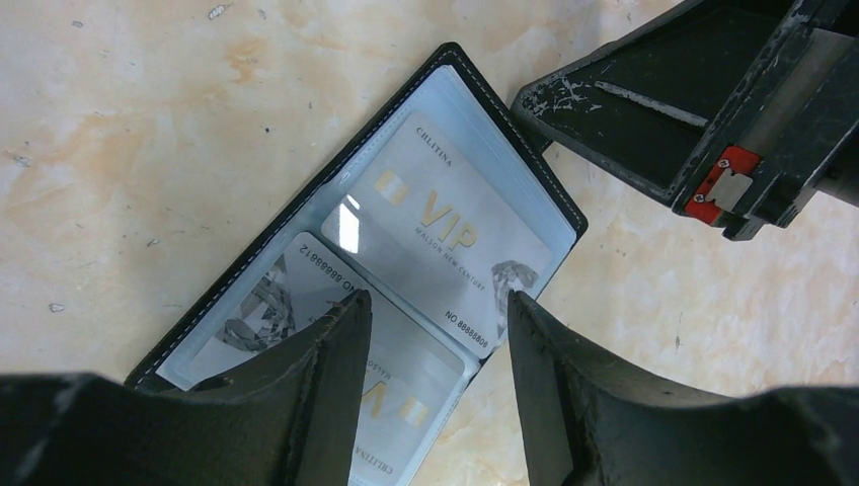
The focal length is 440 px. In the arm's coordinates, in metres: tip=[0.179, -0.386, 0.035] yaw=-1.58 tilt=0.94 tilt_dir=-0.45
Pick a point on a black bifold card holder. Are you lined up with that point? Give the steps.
Black bifold card holder: at (434, 222)
Going straight down, the gripper lands at: (419, 294)
Error right in the picture ~ 0.006 m
Error up in the picture ~ 0.027 m
Picture right, in the arm's axes = (cos(yaw), sin(yaw)) = (cos(-1.58), sin(-1.58)) = (-0.009, -1.000)
Picture up, in the arm's axes = (-sin(yaw), cos(yaw)) = (1.000, -0.009)
Move = error right * picture right + error up * picture up = 0.006 * (-0.009, -1.000) + 0.027 * (1.000, -0.009) = (0.027, -0.006) m
Goal = tip + move = (0.179, -0.386) + (0.027, -0.006) = (0.206, -0.392) m
Length of the move = sqrt(0.027**2 + (-0.006)**2) = 0.028 m
Lined up (within 0.02 m)? 0.028 >= 0.02, so no
